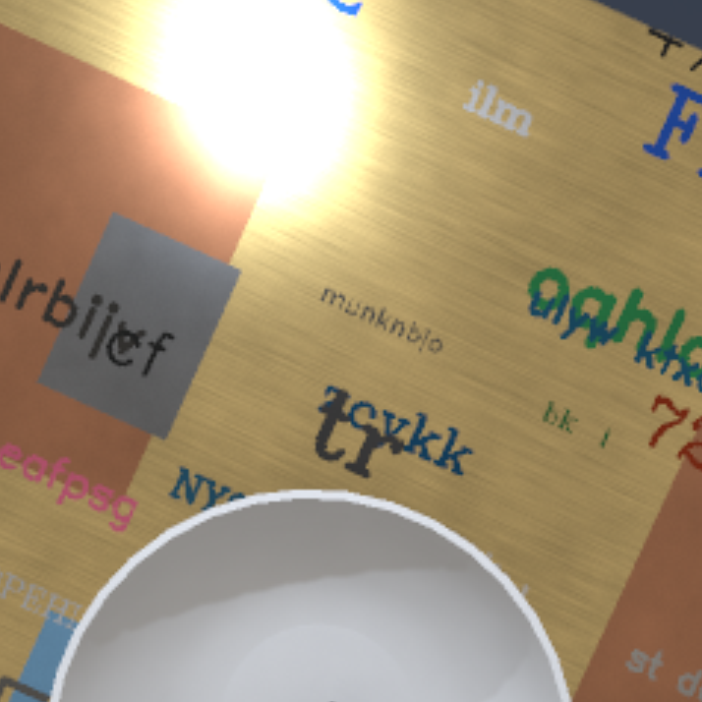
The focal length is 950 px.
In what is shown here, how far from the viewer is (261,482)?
1.208 feet

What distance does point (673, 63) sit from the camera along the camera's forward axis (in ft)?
1.276

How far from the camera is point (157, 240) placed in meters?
0.384

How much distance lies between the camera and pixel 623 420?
0.368 m
